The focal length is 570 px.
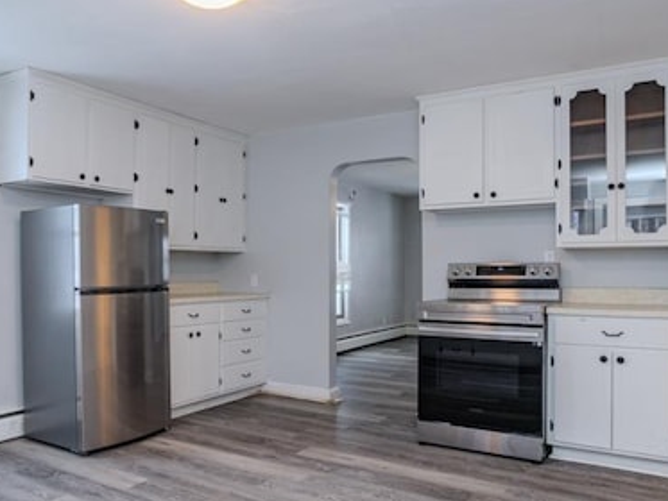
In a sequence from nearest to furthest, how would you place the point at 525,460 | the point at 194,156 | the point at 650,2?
the point at 650,2, the point at 525,460, the point at 194,156

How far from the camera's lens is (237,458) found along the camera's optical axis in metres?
3.48

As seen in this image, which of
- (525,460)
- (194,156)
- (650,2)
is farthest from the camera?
(194,156)

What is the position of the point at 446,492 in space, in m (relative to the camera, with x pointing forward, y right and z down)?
(2.96, 0.59, 1.27)

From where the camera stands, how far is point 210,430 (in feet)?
13.4

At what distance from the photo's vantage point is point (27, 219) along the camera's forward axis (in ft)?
12.6

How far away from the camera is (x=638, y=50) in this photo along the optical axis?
3421 millimetres

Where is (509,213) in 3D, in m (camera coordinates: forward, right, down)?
(4.20, 1.27, -0.26)

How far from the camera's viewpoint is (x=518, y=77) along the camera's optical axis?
12.6 ft

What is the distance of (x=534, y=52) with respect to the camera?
3.41 metres

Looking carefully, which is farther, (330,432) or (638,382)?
(330,432)

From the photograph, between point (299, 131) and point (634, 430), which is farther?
point (299, 131)

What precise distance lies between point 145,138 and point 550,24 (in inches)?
117

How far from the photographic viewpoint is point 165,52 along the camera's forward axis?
11.0ft

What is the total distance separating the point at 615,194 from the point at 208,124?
10.8 ft

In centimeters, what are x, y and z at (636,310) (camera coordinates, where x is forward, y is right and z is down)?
(338, 176, 35)

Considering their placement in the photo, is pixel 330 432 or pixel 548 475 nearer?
pixel 548 475

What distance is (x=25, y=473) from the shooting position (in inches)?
125

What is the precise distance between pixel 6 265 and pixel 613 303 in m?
4.07

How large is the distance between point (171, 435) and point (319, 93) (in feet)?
8.73

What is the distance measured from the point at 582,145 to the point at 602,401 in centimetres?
160

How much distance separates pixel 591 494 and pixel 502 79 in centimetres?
259

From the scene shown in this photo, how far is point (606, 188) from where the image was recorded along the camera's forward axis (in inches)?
144
